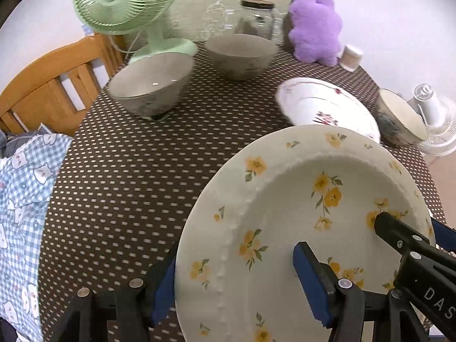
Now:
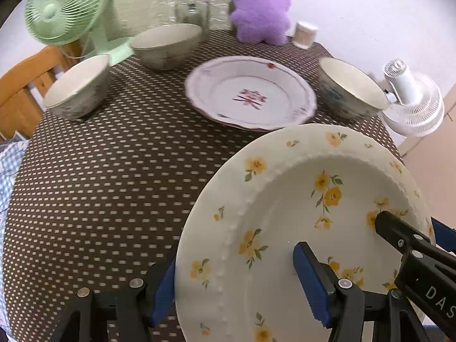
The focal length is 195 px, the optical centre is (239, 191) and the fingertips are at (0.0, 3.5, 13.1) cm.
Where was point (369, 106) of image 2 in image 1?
[416, 137]
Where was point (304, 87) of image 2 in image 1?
[367, 115]
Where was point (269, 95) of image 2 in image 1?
[339, 119]
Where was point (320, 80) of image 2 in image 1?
[380, 111]
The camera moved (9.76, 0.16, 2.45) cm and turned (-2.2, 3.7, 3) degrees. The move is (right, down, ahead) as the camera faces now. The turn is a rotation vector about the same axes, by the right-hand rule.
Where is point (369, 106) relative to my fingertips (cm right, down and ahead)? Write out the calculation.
Match in image 1: (416, 137)
Lens distortion: too large to triangulate
Estimated depth ≈ 19.3 cm
Right of the camera ≈ 16.8 cm
Down from the camera ≈ -11.0 cm
From the fingertips = (right, down, depth) - fingertips = (16.8, -11.0, 19.3) - (0.0, 3.5, 13.1) = (16.8, -14.5, 6.2) cm
Would closing now pinch that exact spot? no
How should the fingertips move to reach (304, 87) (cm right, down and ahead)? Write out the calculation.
Match in image 1: (367, 115)
Lens distortion: too large to triangulate
Estimated depth ≈ 24.1 cm
Right of the camera ≈ 9.5 cm
Down from the camera ≈ -15.1 cm
From the fingertips = (right, down, depth) - fingertips = (9.5, -15.1, 24.1) - (0.0, 3.5, 13.1) = (9.5, -18.6, 11.0) cm
Would closing now pinch that exact spot? no
